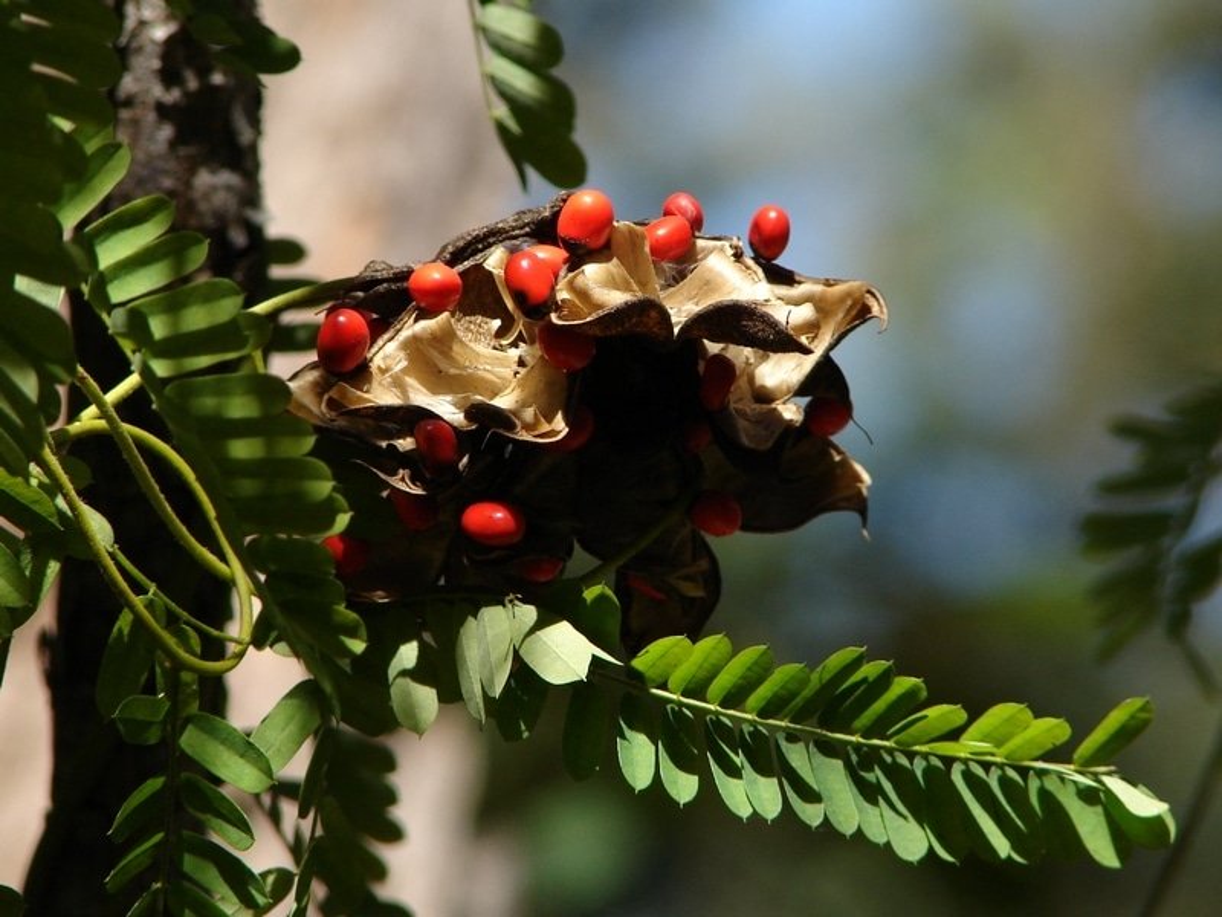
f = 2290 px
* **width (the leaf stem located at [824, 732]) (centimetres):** 0.1
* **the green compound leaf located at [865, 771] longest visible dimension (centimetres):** 6.8
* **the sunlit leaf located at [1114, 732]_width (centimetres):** 0.4
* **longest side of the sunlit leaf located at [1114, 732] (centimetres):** 1.1
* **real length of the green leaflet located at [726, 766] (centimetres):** 1.2
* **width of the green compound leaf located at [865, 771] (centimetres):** 2.0
